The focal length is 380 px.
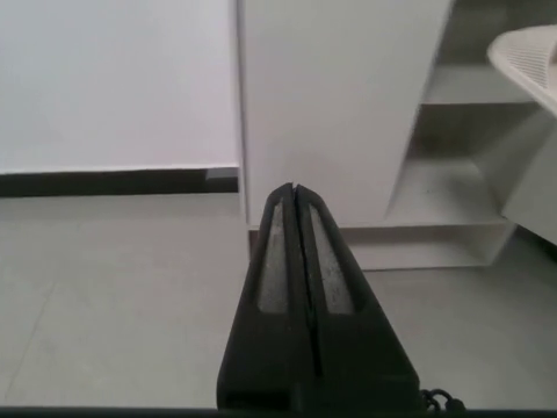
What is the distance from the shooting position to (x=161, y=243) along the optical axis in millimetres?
861

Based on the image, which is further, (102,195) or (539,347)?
(102,195)

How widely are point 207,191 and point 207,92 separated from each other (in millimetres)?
264

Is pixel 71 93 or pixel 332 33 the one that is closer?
pixel 332 33

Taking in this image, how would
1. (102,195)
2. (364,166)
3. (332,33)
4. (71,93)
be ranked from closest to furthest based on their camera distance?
(332,33) → (364,166) → (71,93) → (102,195)

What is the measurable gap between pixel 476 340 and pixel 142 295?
67.5cm

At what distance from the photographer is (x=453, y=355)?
0.715 m

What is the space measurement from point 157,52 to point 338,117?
0.432 m

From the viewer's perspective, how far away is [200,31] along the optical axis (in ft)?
2.442

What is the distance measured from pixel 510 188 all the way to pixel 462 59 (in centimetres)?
26.6

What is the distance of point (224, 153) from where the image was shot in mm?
935

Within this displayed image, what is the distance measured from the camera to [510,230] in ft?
2.494

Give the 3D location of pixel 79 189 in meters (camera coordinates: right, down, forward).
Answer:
(-0.517, -0.050, 0.943)

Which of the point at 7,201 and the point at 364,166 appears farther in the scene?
the point at 7,201

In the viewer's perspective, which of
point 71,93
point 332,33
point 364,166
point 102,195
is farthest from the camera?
point 102,195

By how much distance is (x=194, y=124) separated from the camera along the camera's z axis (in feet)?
2.870

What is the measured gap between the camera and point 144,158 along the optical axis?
0.919 m

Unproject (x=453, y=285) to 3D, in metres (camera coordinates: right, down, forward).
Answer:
(0.378, 0.166, 0.826)

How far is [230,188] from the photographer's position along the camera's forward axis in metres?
0.982

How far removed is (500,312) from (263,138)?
2.012ft

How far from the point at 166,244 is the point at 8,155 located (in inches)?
17.78

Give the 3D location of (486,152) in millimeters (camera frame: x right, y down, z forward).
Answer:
(445, -121, 820)

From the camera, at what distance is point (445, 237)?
84.1 cm
